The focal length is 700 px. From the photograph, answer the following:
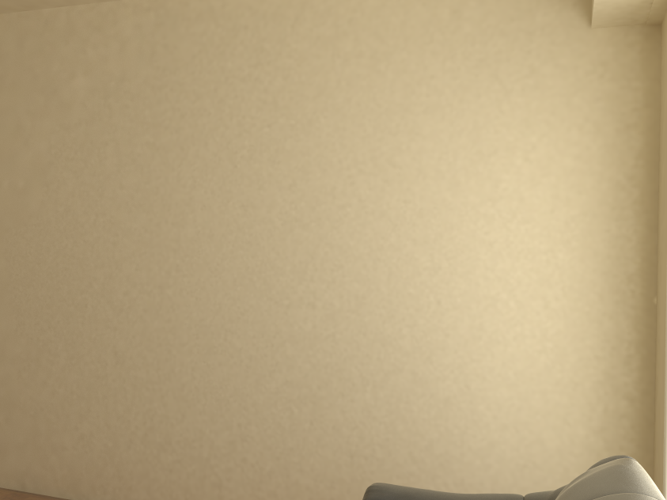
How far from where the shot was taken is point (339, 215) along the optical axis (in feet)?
12.1

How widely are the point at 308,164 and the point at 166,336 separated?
1.28 meters

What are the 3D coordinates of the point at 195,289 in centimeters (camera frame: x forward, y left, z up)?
(394, 78, -23)

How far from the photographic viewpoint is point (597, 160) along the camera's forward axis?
331 centimetres

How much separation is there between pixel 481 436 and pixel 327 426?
79 cm

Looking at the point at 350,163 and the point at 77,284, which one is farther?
the point at 77,284

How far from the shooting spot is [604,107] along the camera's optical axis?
3.32m

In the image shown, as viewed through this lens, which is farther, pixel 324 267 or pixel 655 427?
pixel 324 267

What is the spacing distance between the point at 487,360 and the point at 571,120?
121 cm

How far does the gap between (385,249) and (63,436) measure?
2.26 metres

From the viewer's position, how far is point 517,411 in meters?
3.37

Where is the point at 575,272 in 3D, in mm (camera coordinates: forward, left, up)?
(3322, -1135, -106)

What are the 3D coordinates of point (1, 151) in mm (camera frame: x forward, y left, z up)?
(4425, 2116, 629)

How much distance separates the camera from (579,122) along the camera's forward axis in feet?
11.0

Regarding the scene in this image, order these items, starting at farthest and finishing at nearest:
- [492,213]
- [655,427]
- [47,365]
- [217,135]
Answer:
[47,365]
[217,135]
[492,213]
[655,427]

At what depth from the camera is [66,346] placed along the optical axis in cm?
420

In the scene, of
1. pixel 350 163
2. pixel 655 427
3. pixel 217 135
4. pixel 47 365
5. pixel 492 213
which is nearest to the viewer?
pixel 655 427

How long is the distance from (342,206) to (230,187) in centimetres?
67

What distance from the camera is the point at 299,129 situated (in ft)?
12.4

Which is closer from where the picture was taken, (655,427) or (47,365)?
(655,427)

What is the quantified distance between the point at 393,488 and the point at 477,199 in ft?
5.13

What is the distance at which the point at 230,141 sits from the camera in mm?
3919

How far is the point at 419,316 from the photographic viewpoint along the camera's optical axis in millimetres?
3540
